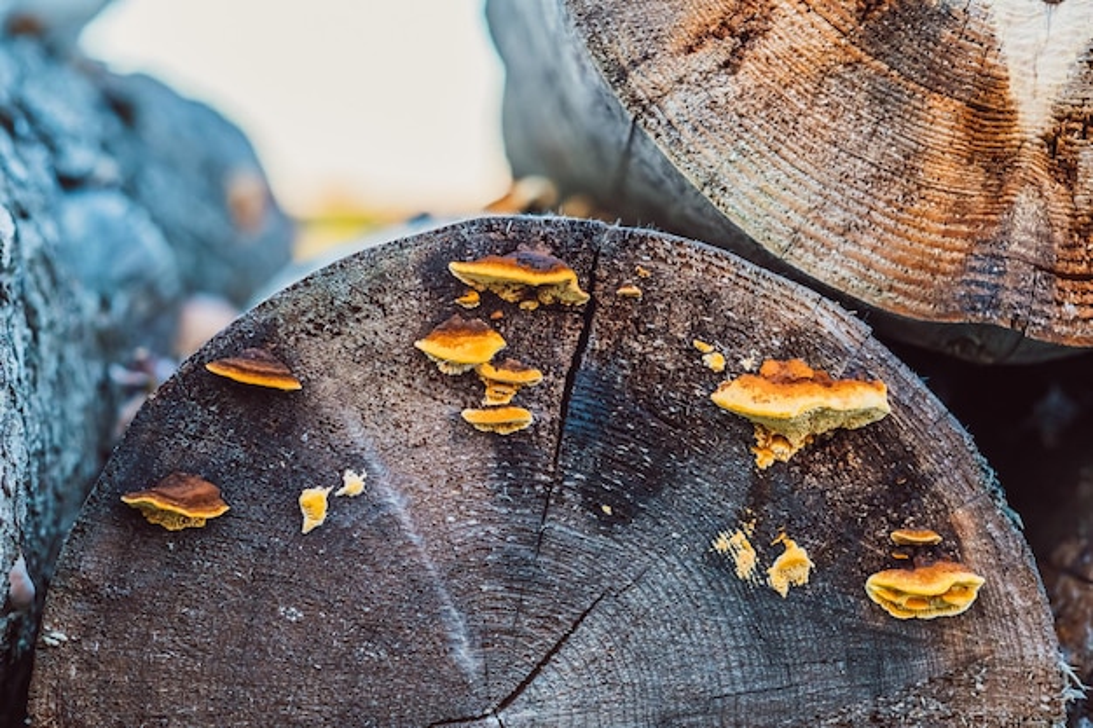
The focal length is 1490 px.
| the orange shelf mushroom seen at x=798, y=405 overall length (cm) | 5.5 |
| the orange shelf mushroom seen at x=798, y=405 observed depth (cm) | 47.9 |
